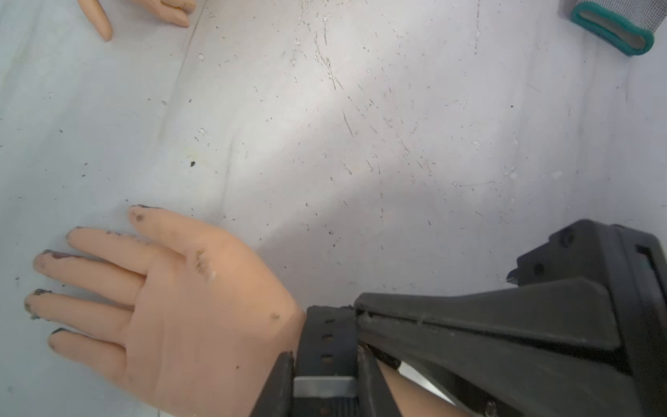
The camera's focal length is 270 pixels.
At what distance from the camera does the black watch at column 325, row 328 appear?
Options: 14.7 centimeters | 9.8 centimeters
9.8 centimeters
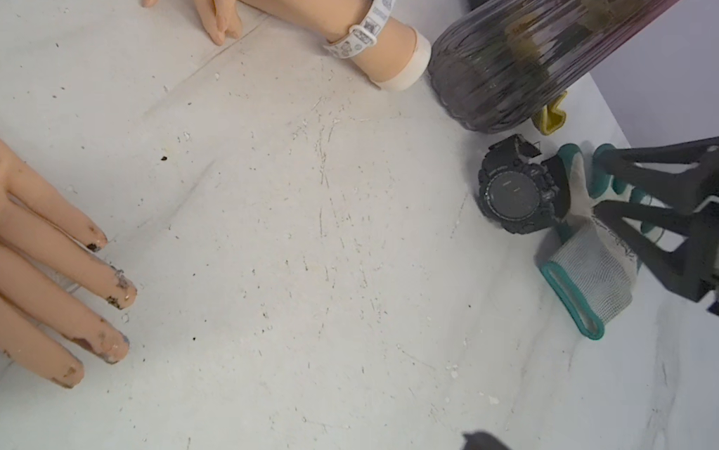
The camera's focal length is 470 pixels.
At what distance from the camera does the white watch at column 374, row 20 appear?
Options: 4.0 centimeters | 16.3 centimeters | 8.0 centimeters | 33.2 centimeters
33.2 centimeters
